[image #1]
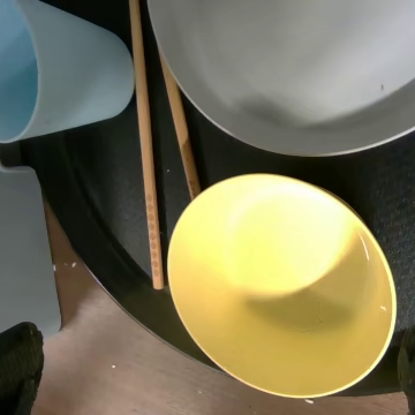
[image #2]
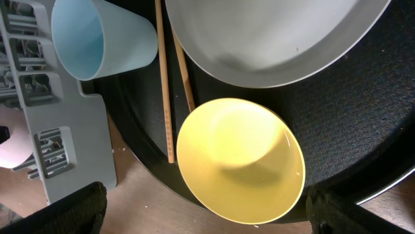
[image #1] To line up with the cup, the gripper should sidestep left.
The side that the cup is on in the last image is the left.
